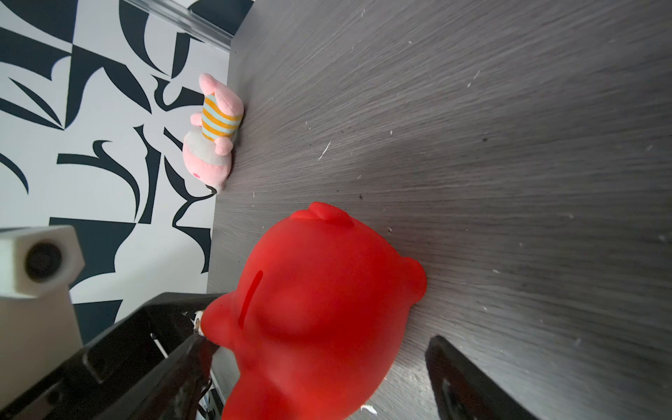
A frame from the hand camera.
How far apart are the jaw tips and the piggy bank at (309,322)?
About 1.2 cm from the piggy bank at (309,322).
